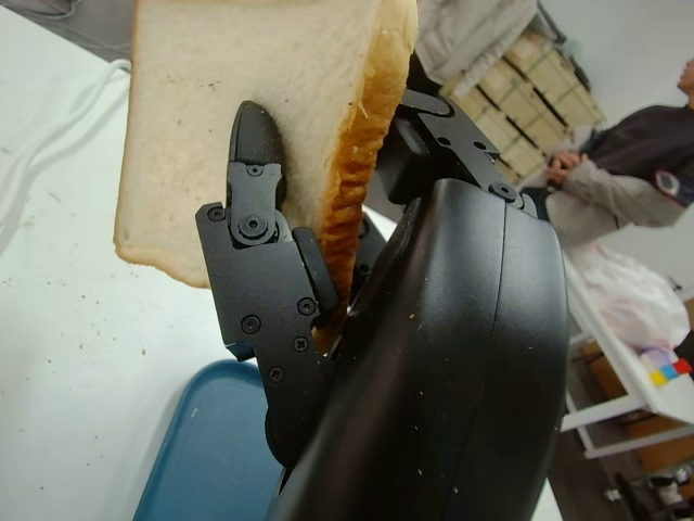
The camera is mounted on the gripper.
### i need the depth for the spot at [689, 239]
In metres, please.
2.203 metres.

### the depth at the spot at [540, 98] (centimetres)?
242.5 centimetres.

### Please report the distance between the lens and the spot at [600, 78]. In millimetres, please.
2525 millimetres.

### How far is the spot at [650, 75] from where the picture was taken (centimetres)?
227.1 centimetres.

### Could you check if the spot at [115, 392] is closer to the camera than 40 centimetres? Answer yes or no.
Yes.

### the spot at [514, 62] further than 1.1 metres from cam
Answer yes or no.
Yes.

